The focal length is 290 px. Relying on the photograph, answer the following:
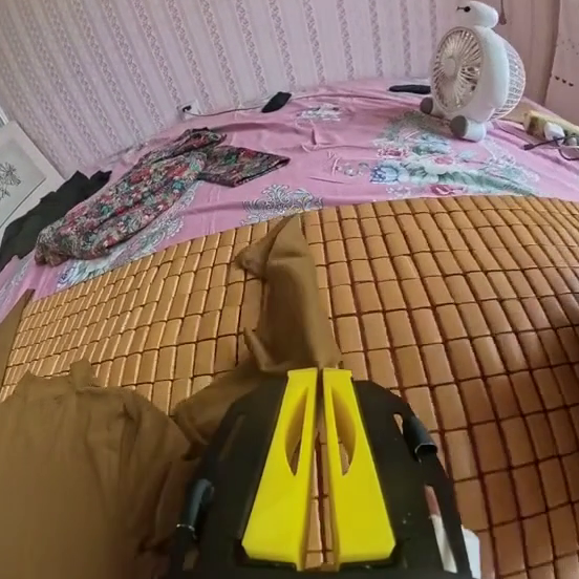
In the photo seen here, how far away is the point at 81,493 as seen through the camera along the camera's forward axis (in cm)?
20.7

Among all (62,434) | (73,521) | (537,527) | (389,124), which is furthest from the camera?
(389,124)

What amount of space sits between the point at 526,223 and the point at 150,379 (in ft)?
1.60

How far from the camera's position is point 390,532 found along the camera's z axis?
46 millimetres

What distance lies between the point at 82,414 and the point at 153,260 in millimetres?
240

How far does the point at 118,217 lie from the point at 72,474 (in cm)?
47.0

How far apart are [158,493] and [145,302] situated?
0.24 m

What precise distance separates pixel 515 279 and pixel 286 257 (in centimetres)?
25.0

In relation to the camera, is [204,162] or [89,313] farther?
[204,162]

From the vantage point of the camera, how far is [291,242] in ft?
1.18

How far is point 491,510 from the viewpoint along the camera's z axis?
0.417 ft

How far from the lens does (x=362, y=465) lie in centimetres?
6.5

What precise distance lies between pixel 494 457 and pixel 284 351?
0.625ft

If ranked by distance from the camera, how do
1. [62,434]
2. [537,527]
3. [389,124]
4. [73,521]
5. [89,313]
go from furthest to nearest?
[389,124], [89,313], [62,434], [73,521], [537,527]

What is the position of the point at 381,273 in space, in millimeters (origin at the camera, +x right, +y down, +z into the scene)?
(93, -19, 298)

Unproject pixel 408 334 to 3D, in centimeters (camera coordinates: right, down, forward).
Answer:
(10.3, 3.6, 24.1)

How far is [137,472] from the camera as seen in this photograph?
8.31 inches

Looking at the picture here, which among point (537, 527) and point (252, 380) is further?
point (252, 380)

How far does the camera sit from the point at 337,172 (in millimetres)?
483

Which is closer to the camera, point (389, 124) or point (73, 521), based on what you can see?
point (73, 521)

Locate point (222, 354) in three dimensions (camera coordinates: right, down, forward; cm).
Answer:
(-6.5, 5.9, 27.4)

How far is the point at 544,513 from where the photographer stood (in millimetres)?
111

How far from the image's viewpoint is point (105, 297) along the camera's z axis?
0.41 meters
